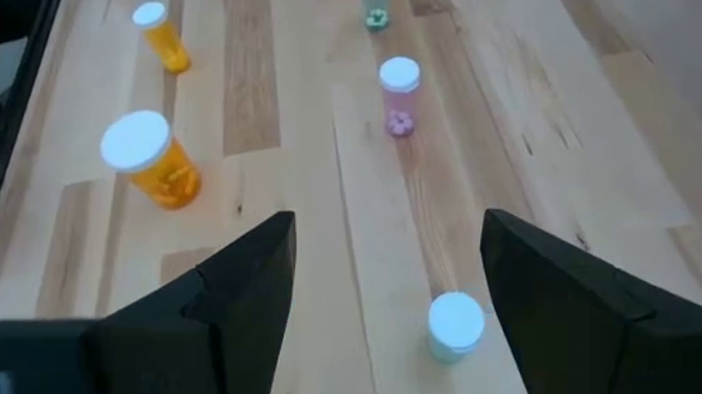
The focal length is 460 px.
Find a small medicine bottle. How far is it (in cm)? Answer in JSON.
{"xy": [141, 151], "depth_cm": 28.9}
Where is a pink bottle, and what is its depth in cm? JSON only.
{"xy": [400, 71], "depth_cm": 30.7}
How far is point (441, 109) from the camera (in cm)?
36.3
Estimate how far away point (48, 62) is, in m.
0.45
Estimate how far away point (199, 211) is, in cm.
33.7
